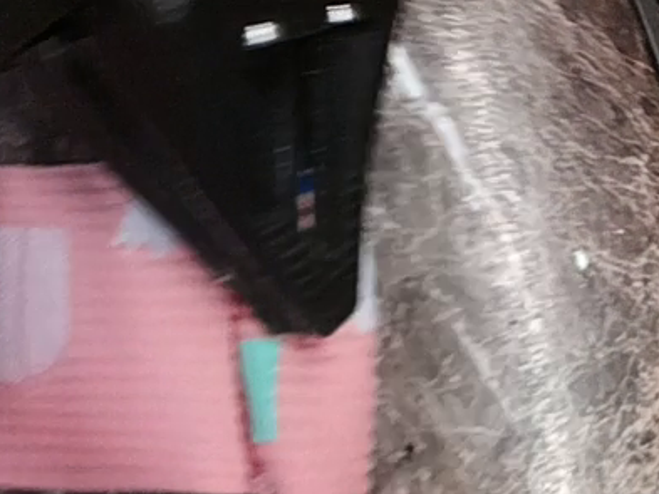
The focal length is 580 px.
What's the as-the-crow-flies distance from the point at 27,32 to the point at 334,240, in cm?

~7.0 centimetres

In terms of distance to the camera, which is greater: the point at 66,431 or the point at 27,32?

the point at 66,431

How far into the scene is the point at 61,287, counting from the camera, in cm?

~13.4 centimetres

